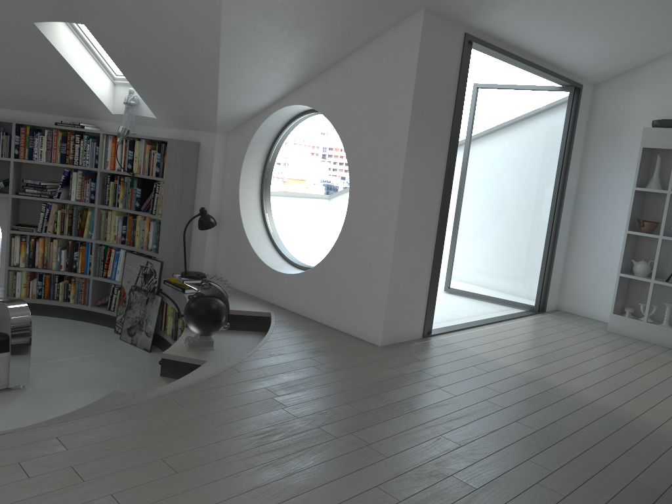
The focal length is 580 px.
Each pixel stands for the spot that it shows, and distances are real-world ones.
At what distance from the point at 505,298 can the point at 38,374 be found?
79.5 feet

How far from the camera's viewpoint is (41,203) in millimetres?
6448

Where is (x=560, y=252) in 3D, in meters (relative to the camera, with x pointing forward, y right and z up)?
(6.29, 2.43, -0.20)

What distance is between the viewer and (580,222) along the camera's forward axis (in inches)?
248

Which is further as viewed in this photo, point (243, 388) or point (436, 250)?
point (436, 250)

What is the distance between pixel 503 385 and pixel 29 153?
5212 mm

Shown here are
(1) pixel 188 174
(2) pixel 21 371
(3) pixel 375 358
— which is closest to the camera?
(3) pixel 375 358

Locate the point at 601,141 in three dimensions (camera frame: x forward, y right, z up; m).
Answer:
(6.14, 2.80, 0.98)

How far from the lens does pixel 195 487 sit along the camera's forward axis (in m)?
2.26

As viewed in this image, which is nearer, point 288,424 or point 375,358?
point 288,424

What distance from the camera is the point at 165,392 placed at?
308 cm

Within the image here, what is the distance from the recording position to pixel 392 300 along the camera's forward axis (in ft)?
14.3

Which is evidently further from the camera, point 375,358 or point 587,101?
point 587,101

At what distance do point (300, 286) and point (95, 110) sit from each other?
3.15m

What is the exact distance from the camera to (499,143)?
88.9 feet

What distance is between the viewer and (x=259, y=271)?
5.37 m

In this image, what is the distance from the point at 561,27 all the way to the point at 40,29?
452 centimetres

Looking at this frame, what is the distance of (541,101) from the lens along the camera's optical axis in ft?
123

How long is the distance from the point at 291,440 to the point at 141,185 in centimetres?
397

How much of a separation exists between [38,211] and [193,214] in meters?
1.93

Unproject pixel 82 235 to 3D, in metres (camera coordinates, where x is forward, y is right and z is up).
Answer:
(6.24, -2.72, -0.01)

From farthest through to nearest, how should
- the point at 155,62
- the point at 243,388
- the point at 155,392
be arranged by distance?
the point at 155,62 → the point at 155,392 → the point at 243,388

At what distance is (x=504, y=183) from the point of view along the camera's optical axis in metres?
27.1
